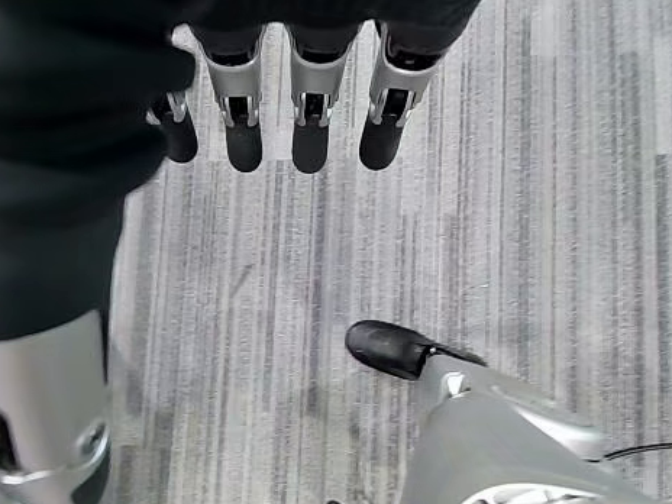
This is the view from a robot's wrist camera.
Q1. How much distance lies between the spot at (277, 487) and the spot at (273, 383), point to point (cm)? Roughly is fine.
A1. 14 centimeters

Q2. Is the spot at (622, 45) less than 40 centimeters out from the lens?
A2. No

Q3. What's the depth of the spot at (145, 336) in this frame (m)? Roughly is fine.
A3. 0.66 meters

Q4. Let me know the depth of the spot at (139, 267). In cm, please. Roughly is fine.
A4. 68 centimeters

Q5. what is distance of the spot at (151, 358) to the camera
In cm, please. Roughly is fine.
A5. 65 centimeters

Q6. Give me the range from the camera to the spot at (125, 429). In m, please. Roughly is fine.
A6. 0.65 meters

